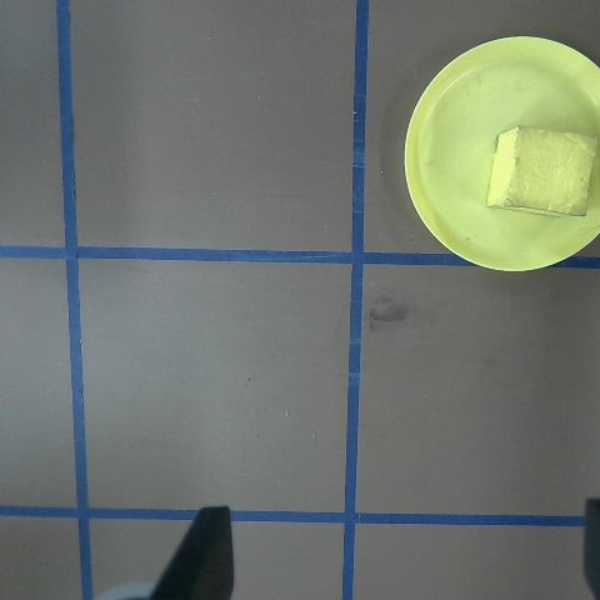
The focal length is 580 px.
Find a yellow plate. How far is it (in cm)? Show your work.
Pixel: (459, 150)
Endpoints: (438, 74), (599, 234)
Apparent span = √((599 − 438)² + (234 − 74)²) = 227 px
Physical span ≈ 18.6 cm
Distance = focal length × physical span ÷ apparent span = 580 × 18.6 ÷ 227 = 47.5 cm
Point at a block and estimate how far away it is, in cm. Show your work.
Pixel: (543, 170)
Endpoints: (492, 164), (591, 177)
Apparent span = √((591 − 492)² + (177 − 164)²) = 100 px
Physical span ≈ 7.8 cm
Distance = focal length × physical span ÷ apparent span = 580 × 7.8 ÷ 100 = 45.2 cm
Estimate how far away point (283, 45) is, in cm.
47.0
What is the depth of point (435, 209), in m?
0.486
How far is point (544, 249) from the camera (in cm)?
48.6
